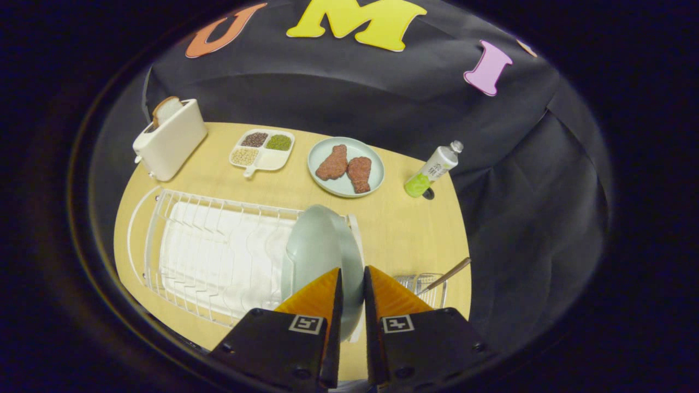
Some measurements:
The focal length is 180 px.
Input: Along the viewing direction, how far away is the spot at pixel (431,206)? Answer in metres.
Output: approx. 0.51 metres
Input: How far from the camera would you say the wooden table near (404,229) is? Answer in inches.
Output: approx. 17 inches
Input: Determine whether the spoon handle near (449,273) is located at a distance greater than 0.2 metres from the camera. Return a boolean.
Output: true
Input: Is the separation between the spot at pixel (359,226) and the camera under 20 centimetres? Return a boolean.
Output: false
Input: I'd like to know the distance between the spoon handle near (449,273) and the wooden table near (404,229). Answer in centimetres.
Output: approx. 20 centimetres
